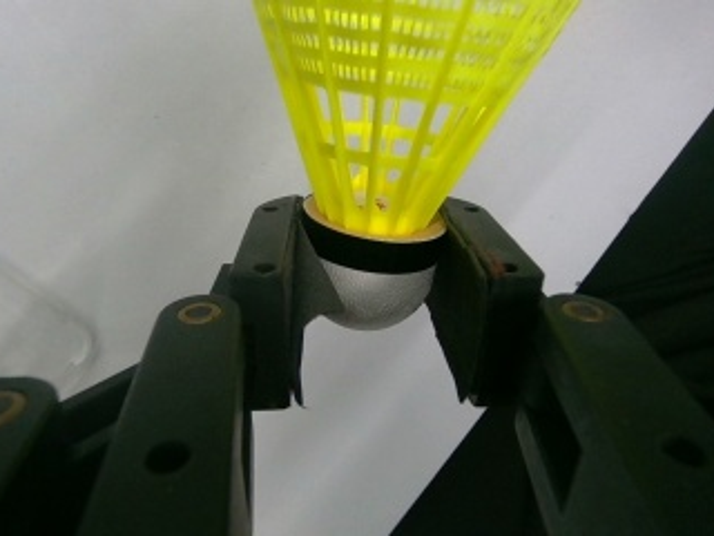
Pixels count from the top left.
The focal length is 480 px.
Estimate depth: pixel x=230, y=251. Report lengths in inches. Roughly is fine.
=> 7 in or so.
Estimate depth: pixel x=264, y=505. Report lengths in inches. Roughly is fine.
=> 7 in or so.
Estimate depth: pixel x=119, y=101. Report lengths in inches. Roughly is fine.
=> 6 in or so.
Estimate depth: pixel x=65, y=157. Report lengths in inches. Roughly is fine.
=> 6 in or so.
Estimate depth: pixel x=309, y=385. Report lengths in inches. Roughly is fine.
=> 7 in or so.
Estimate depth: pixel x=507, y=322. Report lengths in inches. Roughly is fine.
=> 3 in or so.
